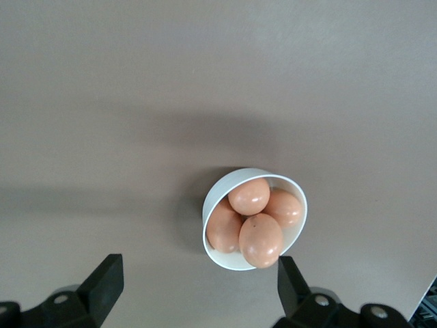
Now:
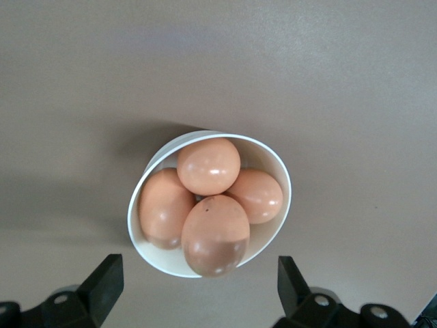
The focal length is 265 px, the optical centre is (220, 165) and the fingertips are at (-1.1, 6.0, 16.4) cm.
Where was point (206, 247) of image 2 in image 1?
[257, 249]
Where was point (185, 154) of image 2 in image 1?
[234, 191]
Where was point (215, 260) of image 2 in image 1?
[264, 257]
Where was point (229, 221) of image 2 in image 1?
[269, 231]
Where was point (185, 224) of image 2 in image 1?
[240, 236]
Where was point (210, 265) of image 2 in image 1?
[261, 260]
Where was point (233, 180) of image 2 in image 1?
[266, 202]
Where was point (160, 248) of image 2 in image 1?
[222, 252]
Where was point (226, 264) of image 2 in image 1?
[271, 259]
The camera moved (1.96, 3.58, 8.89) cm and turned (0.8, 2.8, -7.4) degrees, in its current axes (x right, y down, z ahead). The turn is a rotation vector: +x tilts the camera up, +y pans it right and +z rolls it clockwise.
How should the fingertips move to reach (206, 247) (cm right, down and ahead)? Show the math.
Same point in image 1: (257, 249)
Lens distortion: small
With the camera's turn undone = (257, 249) rotated by (-0.8, -2.8, 7.4) degrees = (233, 256)
Disparity in x = 233 − 206 = 27 px
Pixels from centre = 233 − 220 = 13 px
Depth = (focal length × move right − pixels from centre × move ahead) / disparity = (265 × 1.96 − 13 × 8.89) / 27 = (519.4 − 115.57) / 27 = 403.83 / 27 = 15.0 cm
Right of the camera = (x − centre x) × depth / focal length = (206 − 220) × 15.0 / 265 = -0.8 cm
Down from the camera = (y − centre y) × depth / focal length = (247 − 165) × 15.0 / 265 = 4.6 cm
Offset = (right, down, depth) − fingertips = (-0.8, 4.6, 15.0) − (-1.1, 6.0, 16.4) = (0.3, -1.4, -1.4) cm
Between the fingers? maybe
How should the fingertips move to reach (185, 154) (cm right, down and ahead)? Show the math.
Same point in image 1: (234, 191)
Lens distortion: small
With the camera's turn undone = (234, 191) rotated by (-0.8, -2.8, 7.4) degrees = (217, 195)
Disparity in y = 195 − 154 = 41 px
Pixels from centre = 195 − 165 = 30 px
Depth = (focal length × move down − pixels from centre × move ahead) / disparity = (265 × 3.58 − 30 × 8.89) / 41 = (948.7 − 266.7) / 41 = 682 / 41 = 16.6 cm
Right of the camera = (x − centre x) × depth / focal length = (185 − 220) × 16.6 / 265 = -2.2 cm
Down from the camera = (y − centre y) × depth / focal length = (154 − 165) × 16.6 / 265 = -0.7 cm
Offset = (right, down, depth) − fingertips = (-2.2, -0.7, 16.6) − (-1.1, 6.0, 16.4) = (-1.1, -6.7, 0.2) cm
Between the fingers? no
